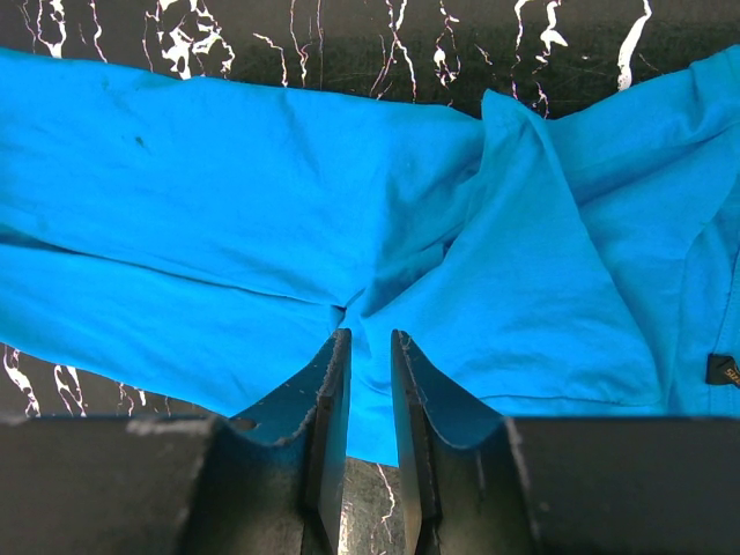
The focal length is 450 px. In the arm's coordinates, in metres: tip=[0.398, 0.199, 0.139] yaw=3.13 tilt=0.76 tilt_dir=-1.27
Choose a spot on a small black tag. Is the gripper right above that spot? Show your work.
Small black tag: pixel (723, 372)
Going straight down, the gripper lands at: (420, 293)
Offset right in the image ~ 0.149 m
Offset up in the image ~ -0.039 m
Image right, in the arm's axes = (cos(yaw), sin(yaw)) = (cos(3.13), sin(3.13)) = (-1.000, 0.012)
Image up, in the arm's axes = (-sin(yaw), cos(yaw)) = (-0.012, -1.000)
Move = offset right * image right + offset up * image up = 0.149 * (-1.000, 0.012) + (-0.039) * (-0.012, -1.000) = (-0.149, 0.041) m
Goal = tip + move = (0.398, 0.199) + (-0.149, 0.041) = (0.249, 0.240) m
Length of the move = sqrt((-0.149)**2 + 0.041**2) = 0.155 m
Lined up (within 0.02 m)? 0.155 >= 0.02, so no
